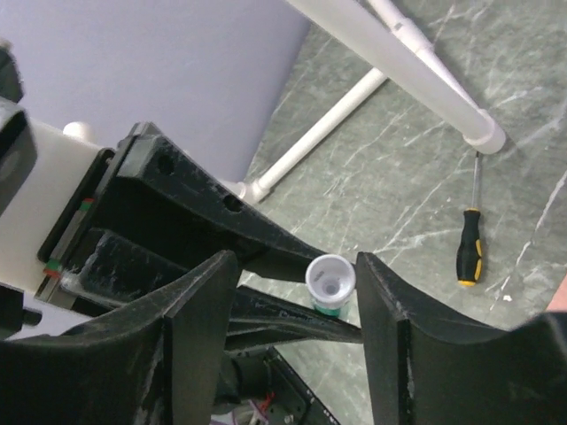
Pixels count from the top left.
Give the depth of the small white cylinder @ x=330, y=274 relative to the camera.
1) 12.5 inches 2) 6.1 inches
2)
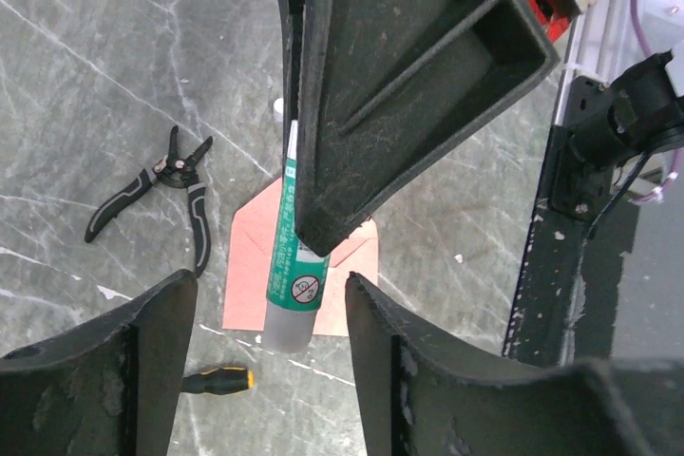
Give the depth of the screwdriver relative to the camera.
1) 15.4 inches 2) 25.1 inches
1)
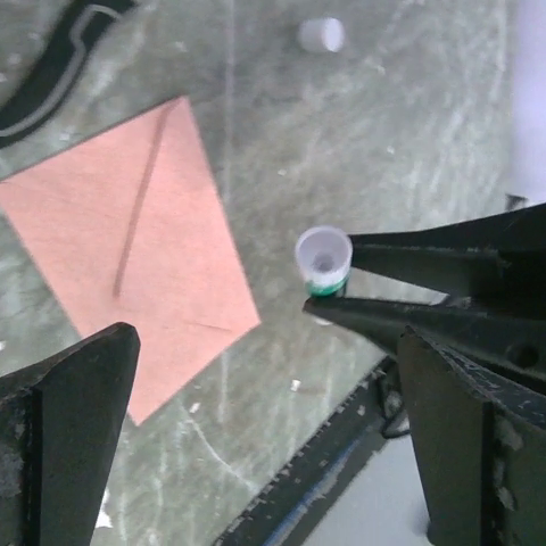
Give the depth of the small white cylinder @ x=321, y=36 relative to the camera.
1) 12.0 inches 2) 1.2 inches 3) 2.6 inches 4) 5.6 inches
1)
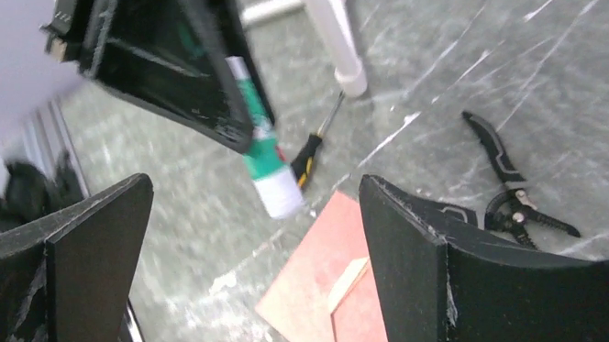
Give the depth of the screwdriver relative to the camera.
1) 10.3 inches 2) 19.2 inches
2)
